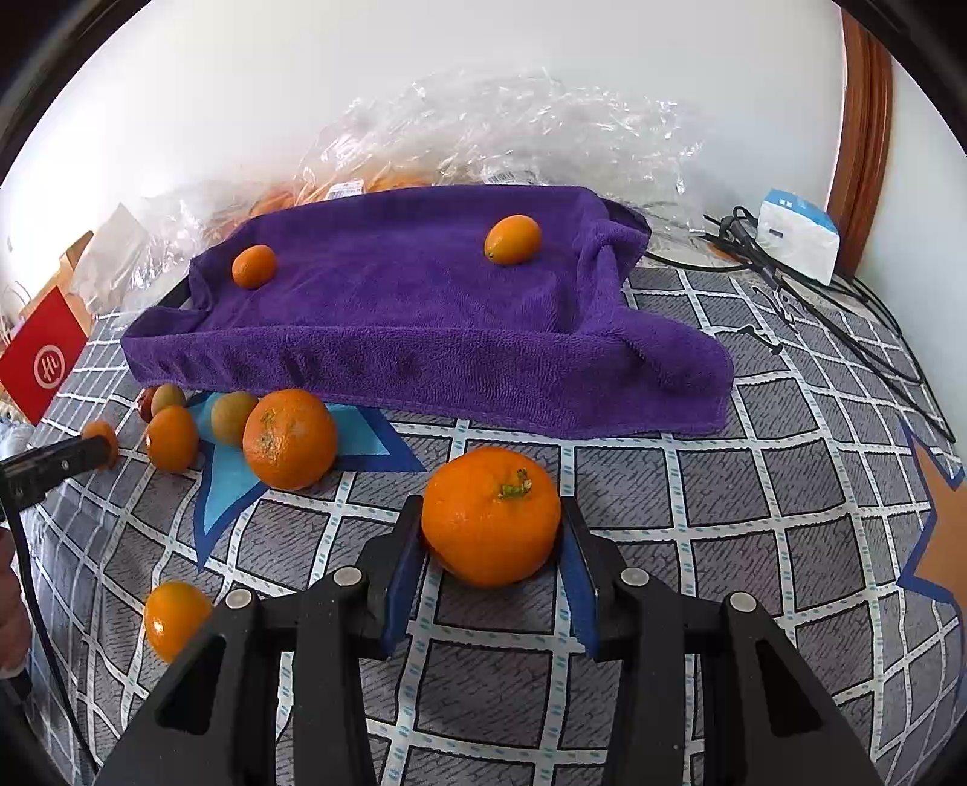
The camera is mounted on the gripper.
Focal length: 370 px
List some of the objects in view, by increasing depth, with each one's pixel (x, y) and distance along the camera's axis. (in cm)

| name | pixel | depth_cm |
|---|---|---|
| green-brown round fruit | [229, 413] | 13.9 |
| purple towel | [391, 299] | 20.9 |
| black cable | [754, 259] | 24.3 |
| clear plastic bag | [459, 127] | 31.3 |

